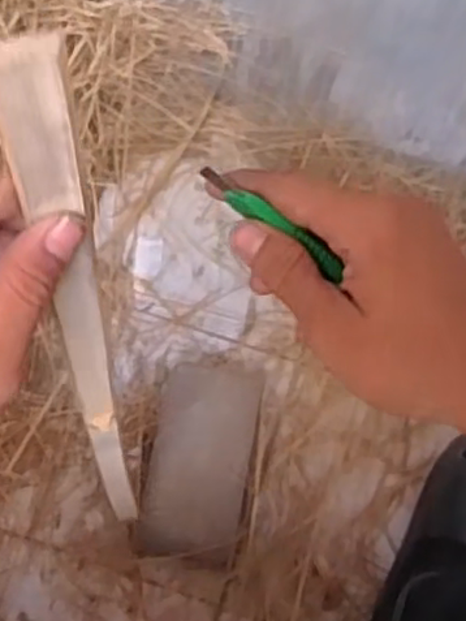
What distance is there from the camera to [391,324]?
1.109 ft

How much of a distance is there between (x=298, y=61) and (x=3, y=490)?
0.59 metres

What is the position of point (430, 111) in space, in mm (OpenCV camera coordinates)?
(225, -225, 993)

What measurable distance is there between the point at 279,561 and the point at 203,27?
23.55 inches

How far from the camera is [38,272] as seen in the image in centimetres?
28.8

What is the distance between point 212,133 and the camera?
105.6cm

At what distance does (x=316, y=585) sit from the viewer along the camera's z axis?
0.85 metres

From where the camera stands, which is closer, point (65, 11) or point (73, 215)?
point (73, 215)

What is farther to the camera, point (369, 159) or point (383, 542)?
point (369, 159)

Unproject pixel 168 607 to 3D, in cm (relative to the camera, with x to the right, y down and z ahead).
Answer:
(-6.9, 32.3, 84.8)

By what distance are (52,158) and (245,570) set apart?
683mm

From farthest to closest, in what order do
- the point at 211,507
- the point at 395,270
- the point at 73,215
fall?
the point at 211,507 → the point at 395,270 → the point at 73,215

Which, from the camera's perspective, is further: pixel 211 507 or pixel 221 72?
pixel 221 72

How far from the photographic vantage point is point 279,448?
91.1cm

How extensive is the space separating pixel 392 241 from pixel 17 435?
655mm

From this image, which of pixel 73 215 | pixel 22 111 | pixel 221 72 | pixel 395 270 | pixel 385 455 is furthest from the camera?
pixel 221 72

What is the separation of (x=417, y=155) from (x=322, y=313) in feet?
2.48

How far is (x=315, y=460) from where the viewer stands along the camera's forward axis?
904 millimetres

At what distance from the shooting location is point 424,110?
99.5 centimetres

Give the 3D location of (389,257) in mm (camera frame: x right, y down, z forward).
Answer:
(63, -21, 340)

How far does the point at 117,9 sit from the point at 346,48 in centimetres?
25.7

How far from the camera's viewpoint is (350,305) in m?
0.34

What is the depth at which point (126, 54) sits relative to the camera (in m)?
0.97
